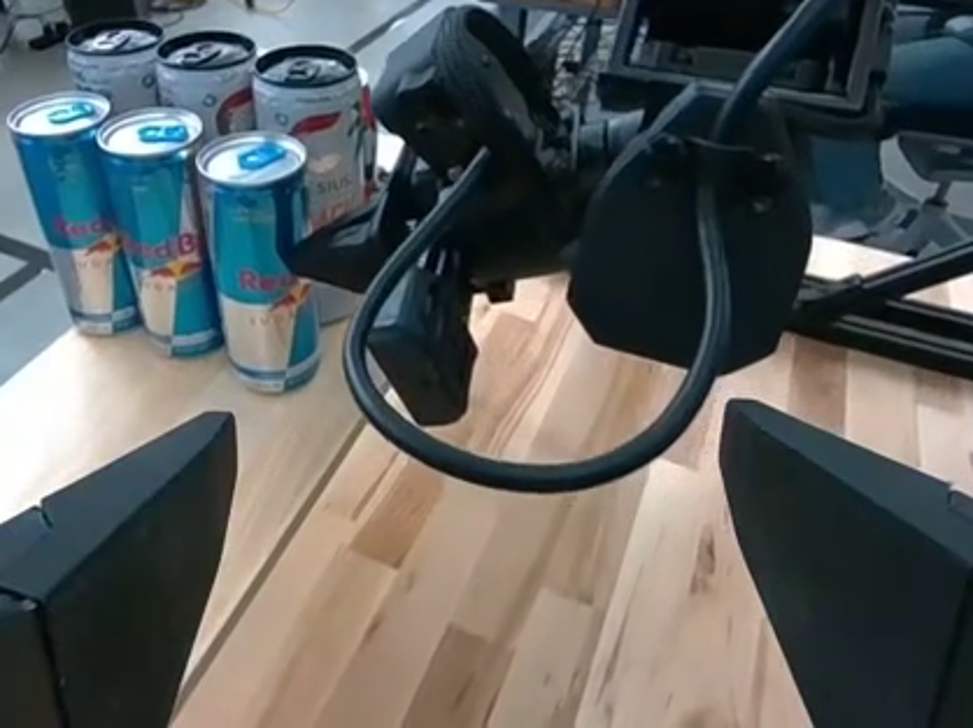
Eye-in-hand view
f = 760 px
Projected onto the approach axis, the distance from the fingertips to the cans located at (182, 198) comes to 27.5 cm.
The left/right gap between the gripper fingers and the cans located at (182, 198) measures 11.6 cm to the left.
